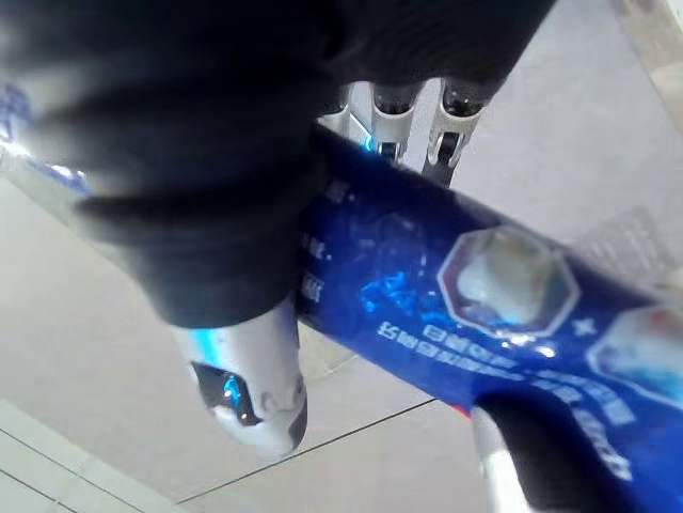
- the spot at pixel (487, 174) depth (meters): 0.469
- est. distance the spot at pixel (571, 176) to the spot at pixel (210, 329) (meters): 0.545
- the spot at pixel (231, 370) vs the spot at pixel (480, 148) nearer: spot at pixel (231, 370)
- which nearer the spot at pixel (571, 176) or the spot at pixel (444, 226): spot at pixel (444, 226)
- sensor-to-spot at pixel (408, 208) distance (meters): 0.071
